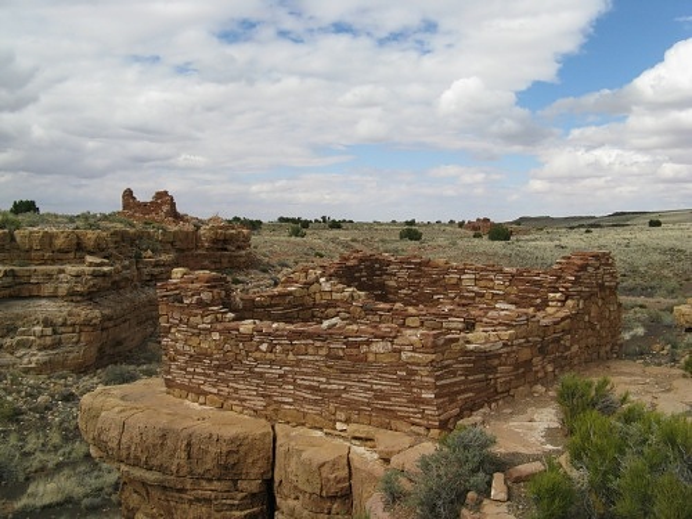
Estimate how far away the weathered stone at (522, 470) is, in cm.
487.5
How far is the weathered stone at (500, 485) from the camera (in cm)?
471.5
